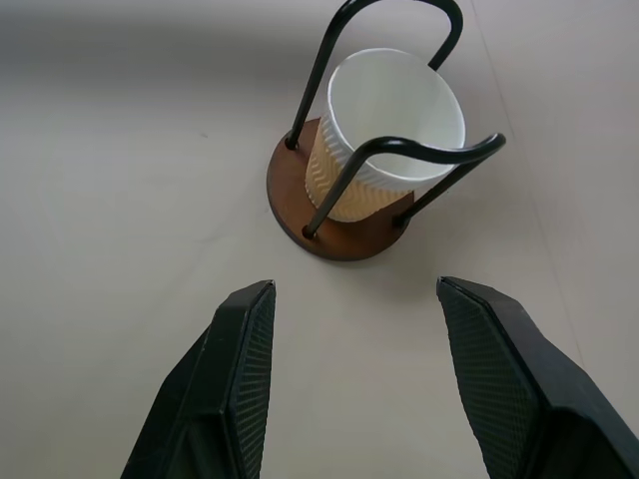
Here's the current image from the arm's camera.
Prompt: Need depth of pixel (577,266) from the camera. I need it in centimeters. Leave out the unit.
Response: 33.1

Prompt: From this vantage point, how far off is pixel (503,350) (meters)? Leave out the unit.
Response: 0.068

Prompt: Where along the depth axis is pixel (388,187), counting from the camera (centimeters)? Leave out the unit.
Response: 20.4

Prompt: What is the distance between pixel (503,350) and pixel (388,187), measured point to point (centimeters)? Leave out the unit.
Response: 14.4

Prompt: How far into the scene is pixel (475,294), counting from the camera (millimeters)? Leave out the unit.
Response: 84

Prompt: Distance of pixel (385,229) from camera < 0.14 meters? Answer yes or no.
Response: no

